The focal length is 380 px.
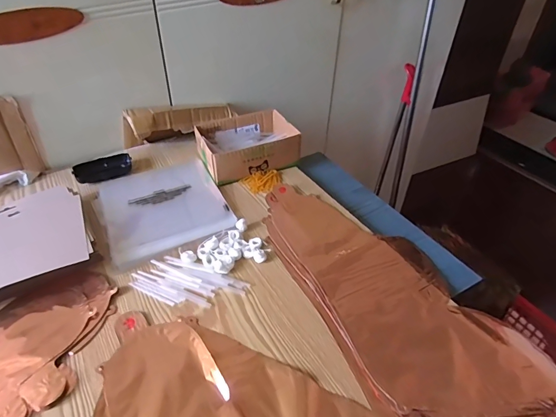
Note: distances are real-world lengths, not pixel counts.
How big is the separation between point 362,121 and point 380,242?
27.68 inches

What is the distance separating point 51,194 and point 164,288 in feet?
0.93

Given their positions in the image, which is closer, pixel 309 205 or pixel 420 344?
pixel 420 344

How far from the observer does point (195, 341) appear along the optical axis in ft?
1.53

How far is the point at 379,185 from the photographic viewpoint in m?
1.35

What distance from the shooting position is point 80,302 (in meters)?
0.51

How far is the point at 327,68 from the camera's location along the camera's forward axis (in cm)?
101.6

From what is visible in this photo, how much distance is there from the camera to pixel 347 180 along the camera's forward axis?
755 mm

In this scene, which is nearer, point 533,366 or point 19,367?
point 19,367

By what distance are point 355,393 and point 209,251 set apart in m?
0.28

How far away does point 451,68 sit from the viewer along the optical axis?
242.7cm

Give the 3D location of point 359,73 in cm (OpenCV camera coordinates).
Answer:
(24.0, -40.4, 112.7)

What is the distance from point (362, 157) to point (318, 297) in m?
0.84

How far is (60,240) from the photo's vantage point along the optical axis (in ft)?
1.82

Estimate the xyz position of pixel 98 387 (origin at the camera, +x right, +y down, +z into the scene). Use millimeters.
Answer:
(-209, 207, 430)

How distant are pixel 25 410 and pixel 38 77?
0.55m

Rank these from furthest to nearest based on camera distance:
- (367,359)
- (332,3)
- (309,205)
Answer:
1. (332,3)
2. (309,205)
3. (367,359)

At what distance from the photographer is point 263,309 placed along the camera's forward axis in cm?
51.8

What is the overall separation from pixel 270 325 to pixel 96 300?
243mm

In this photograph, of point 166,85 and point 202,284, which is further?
point 166,85

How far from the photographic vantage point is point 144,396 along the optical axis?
425 mm

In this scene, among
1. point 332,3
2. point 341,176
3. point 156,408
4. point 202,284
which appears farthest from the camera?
point 332,3

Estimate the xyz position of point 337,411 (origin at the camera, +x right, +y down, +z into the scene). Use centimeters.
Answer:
(6.3, 21.8, 42.3)
